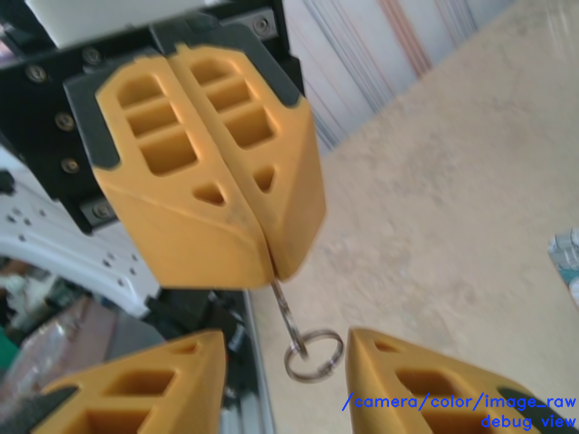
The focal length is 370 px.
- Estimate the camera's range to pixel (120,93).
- 8.8 centimetres
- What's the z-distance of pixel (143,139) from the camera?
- 7.9 centimetres
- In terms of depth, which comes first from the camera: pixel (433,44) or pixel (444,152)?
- pixel (444,152)
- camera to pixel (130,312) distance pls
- 42.6 centimetres
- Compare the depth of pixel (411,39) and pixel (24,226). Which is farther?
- pixel (411,39)
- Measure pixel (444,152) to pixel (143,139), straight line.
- 49.4 centimetres
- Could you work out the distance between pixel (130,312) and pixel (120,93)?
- 39.5 centimetres
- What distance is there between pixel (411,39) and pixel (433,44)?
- 4.9 centimetres
